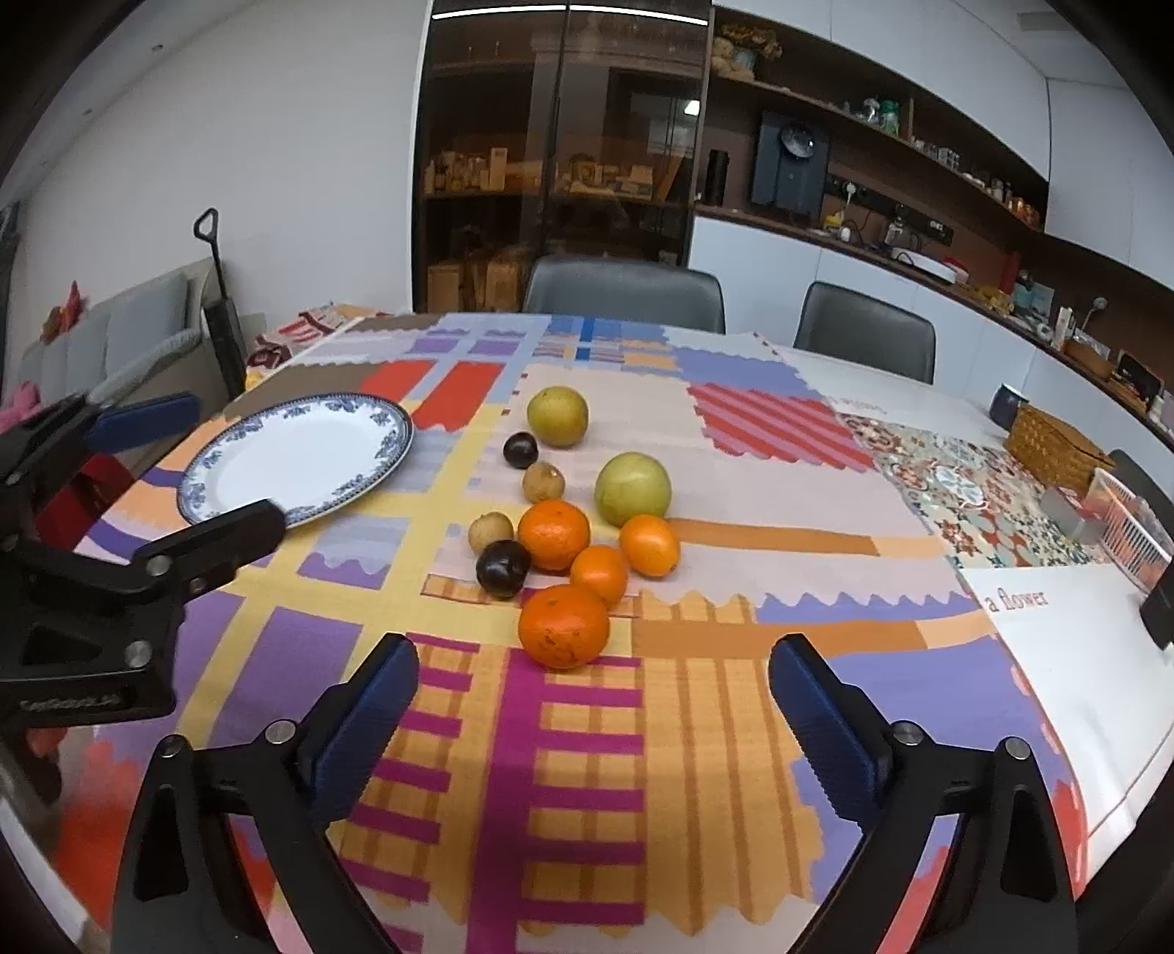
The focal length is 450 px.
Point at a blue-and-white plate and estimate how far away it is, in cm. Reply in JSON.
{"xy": [307, 455], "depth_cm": 32.2}
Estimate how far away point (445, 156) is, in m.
1.07
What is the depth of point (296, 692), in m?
0.17
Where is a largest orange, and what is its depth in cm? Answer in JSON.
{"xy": [564, 621], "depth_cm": 18.8}
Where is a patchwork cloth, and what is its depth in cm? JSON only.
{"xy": [637, 800], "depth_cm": 15.4}
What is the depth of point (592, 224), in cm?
121.9
